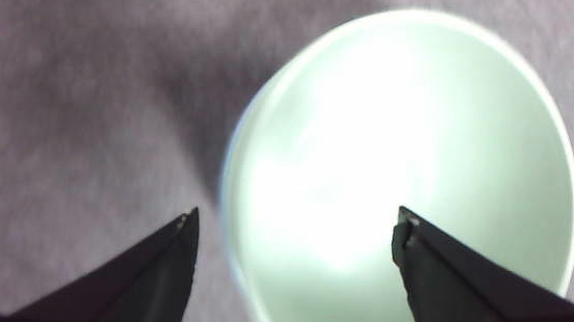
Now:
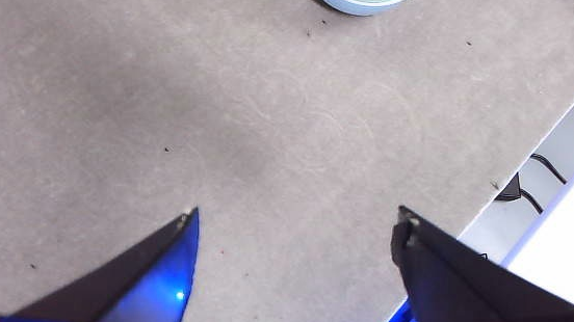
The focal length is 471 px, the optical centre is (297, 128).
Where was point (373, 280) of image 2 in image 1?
out of view
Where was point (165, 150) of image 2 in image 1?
hidden
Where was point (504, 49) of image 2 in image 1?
out of view
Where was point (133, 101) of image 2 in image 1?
[31, 168]
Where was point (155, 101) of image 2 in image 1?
[81, 173]
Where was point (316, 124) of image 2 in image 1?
hidden
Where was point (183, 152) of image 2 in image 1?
hidden
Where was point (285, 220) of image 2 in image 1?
out of view
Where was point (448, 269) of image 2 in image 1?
on the gripper
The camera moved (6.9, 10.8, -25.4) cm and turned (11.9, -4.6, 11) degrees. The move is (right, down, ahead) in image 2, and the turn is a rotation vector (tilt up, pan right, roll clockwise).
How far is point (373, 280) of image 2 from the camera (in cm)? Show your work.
Same point in image 1: out of view, so can't triangulate
Depth by eye ≈ 43.7 cm
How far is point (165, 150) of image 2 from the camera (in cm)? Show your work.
Same point in image 1: hidden, so can't triangulate
Depth by eye ≈ 45.2 cm
